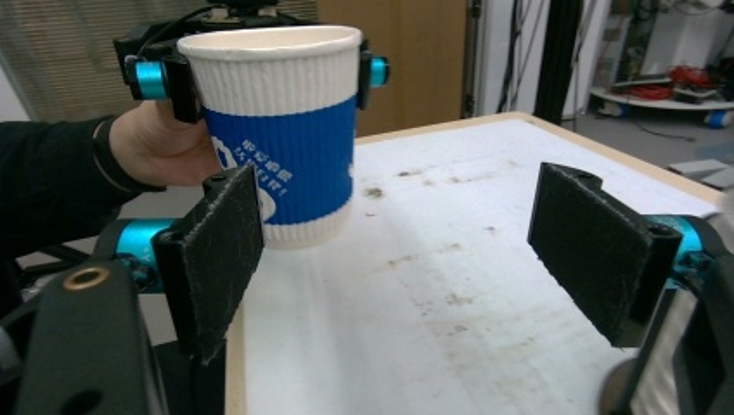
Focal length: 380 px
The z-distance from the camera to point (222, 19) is 8.2 inches.
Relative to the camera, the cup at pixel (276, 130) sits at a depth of 5.6 inches.
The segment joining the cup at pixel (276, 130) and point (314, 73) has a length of 1.0 inches.
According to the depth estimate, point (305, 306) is 12.7 inches from the camera.
